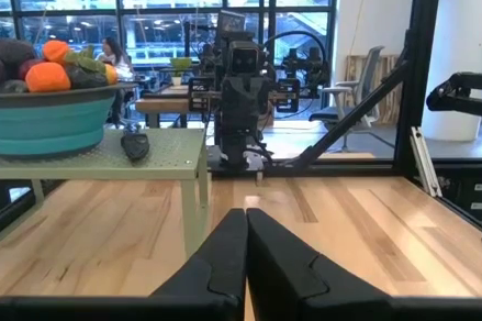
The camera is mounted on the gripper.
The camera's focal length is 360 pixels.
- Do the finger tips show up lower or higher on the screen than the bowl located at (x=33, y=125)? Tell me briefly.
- The finger tips are lower in the frame.
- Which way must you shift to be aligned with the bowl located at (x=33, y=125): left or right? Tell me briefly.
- Confirmed: left.
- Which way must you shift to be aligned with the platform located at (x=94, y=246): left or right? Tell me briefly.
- Confirmed: left.
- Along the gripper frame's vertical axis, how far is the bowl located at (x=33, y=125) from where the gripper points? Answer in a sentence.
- Shift 40 millimetres down.
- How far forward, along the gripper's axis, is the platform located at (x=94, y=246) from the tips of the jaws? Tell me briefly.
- Approximately 324 millimetres.
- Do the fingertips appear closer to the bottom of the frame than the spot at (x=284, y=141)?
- Yes.
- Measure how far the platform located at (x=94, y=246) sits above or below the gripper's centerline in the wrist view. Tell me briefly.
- Estimate: 222 millimetres down.
